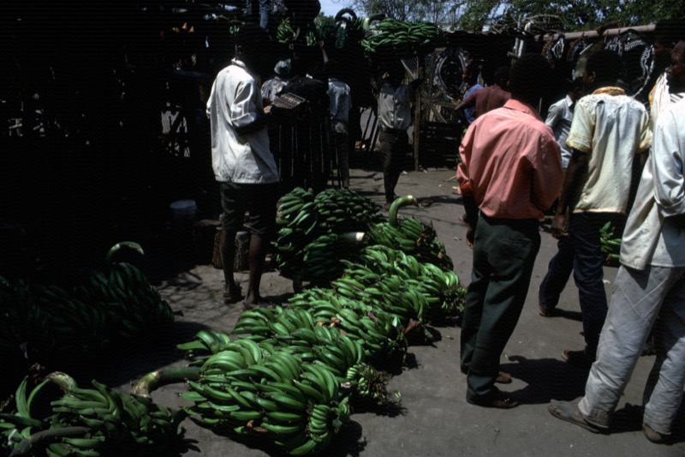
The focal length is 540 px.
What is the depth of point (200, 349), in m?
3.729
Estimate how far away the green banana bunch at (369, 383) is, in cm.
349.8
